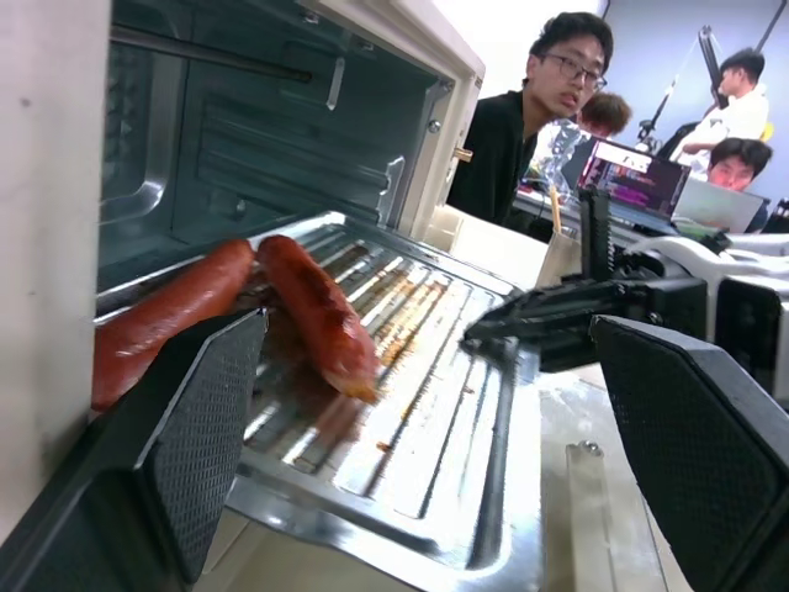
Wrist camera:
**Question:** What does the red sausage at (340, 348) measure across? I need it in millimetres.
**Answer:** about 24 mm

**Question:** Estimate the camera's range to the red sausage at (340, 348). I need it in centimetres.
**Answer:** about 18.8 cm

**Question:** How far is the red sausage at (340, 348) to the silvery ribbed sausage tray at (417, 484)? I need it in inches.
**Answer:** about 2.3 in

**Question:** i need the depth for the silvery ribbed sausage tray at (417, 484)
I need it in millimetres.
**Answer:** about 160 mm

